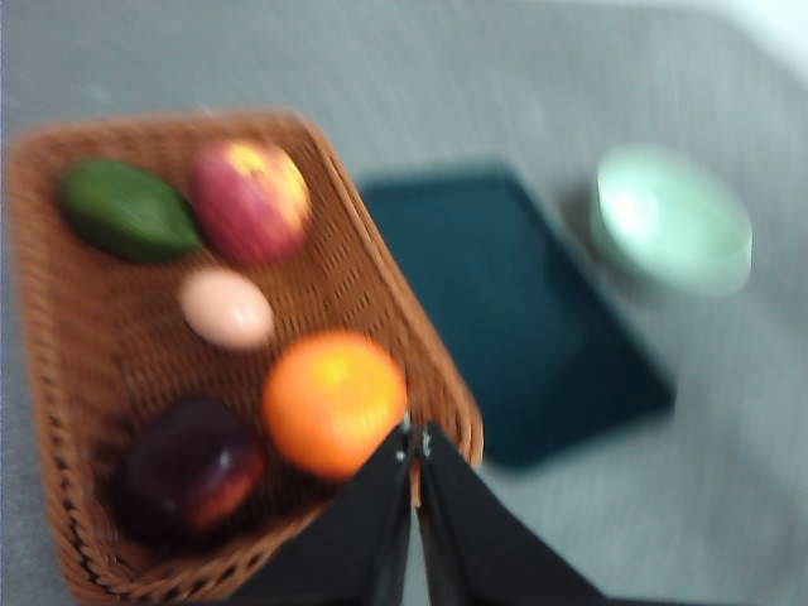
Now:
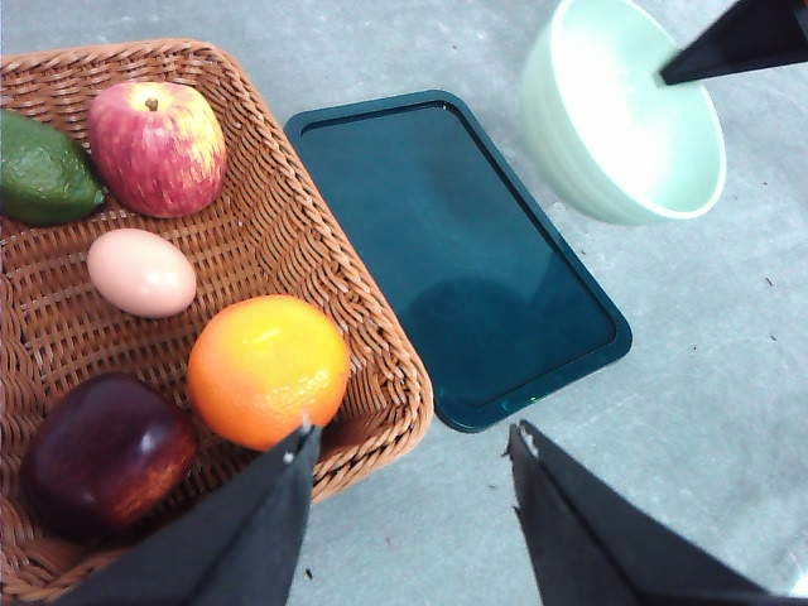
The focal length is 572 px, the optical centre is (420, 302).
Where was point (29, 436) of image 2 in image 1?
[118, 449]
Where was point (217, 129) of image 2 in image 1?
[300, 186]
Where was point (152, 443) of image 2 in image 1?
[229, 460]
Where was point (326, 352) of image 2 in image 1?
[385, 385]
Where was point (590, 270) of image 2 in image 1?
[637, 330]
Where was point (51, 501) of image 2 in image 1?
[138, 505]
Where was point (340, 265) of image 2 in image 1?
[401, 310]
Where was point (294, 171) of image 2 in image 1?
[363, 223]
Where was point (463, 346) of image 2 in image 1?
[512, 395]
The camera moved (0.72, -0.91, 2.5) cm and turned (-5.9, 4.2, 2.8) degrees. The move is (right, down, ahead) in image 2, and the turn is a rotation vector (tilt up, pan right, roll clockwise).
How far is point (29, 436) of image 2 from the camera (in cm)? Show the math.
Same point in image 1: (118, 449)
Lens distortion: small
Corrected for the turn = (118, 449) rotated by (5.9, -4.2, -2.8) degrees = (76, 408)
Disparity in x = 76 - 29 = 47 px
Pixels from centre = 76 - 420 = -344 px
Depth = (focal length × move right - pixels from centre × move ahead) / disparity = (572 × 0.72 - (-344) × 2.5) / 47 = (411.84 - (-860)) / 47 = 1271.84 / 47 = 27.1 cm
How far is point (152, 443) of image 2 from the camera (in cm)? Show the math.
Same point in image 1: (229, 460)
Lens distortion: small
Corrected for the turn = (229, 460) rotated by (5.9, -4.2, -2.8) degrees = (193, 412)
Disparity in x = 193 - 152 = 41 px
Pixels from centre = 193 - 420 = -227 px
Depth = (focal length × move right - pixels from centre × move ahead) / disparity = (572 × 0.72 - (-227) × 2.5) / 41 = (411.84 - (-567.5)) / 41 = 979.34 / 41 = 23.9 cm
